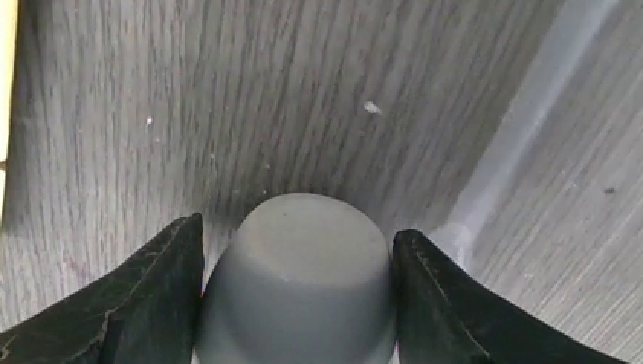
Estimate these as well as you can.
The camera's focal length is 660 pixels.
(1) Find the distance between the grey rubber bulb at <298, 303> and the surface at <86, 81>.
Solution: The segment joining the grey rubber bulb at <298, 303> and the surface at <86, 81> has a length of 58 mm.
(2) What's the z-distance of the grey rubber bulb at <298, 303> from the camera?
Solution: The depth of the grey rubber bulb at <298, 303> is 121 mm.
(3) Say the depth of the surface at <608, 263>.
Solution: The distance between the lens and the surface at <608, 263> is 173 mm.
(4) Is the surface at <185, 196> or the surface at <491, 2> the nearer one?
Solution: The nearer to the camera, of the surface at <185, 196> and the surface at <491, 2>, is the surface at <491, 2>.
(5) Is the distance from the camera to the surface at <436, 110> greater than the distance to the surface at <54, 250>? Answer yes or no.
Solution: No
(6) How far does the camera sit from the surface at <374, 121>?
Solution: The scene depth at the surface at <374, 121> is 135 mm.
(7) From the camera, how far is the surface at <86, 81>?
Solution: The surface at <86, 81> is at a depth of 125 mm.
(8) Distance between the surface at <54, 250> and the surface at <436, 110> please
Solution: The direct distance between the surface at <54, 250> and the surface at <436, 110> works out to 98 mm.
